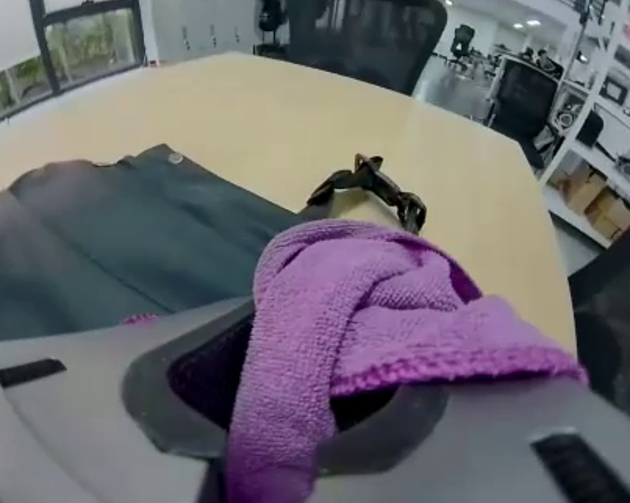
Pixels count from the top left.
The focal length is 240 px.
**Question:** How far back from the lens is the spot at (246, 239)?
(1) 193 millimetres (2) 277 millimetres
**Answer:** (1) 193 millimetres

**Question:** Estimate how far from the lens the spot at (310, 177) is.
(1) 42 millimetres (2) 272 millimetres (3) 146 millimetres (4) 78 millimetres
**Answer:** (2) 272 millimetres

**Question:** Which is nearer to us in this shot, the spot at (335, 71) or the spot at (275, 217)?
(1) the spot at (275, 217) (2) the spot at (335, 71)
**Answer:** (1) the spot at (275, 217)

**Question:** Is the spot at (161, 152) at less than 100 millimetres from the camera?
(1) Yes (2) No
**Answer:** (2) No

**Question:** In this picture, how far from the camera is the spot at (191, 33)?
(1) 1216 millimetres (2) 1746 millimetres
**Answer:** (1) 1216 millimetres

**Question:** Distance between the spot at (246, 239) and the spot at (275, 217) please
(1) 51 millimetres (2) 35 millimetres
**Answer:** (2) 35 millimetres

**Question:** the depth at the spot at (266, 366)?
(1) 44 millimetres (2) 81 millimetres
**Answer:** (2) 81 millimetres

